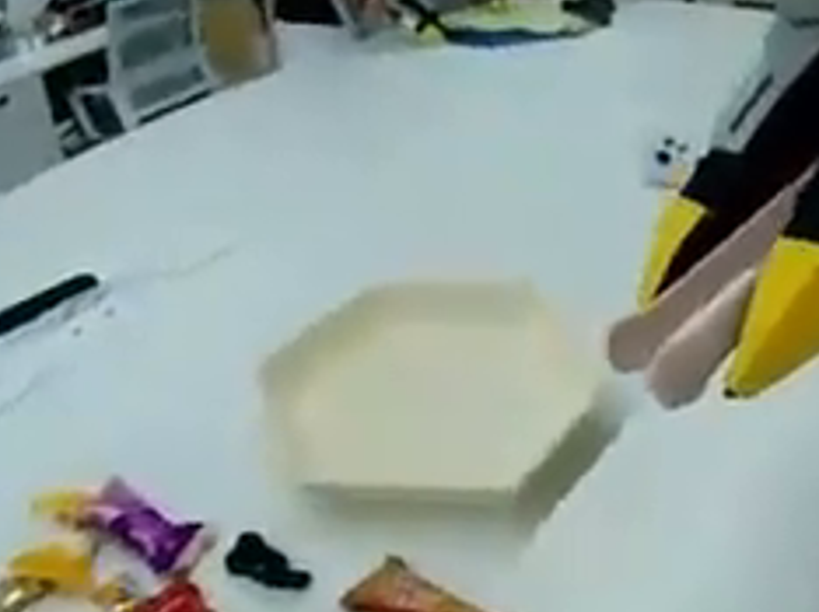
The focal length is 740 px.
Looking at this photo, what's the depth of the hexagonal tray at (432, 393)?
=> 46 cm
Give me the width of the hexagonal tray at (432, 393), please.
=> 21 cm
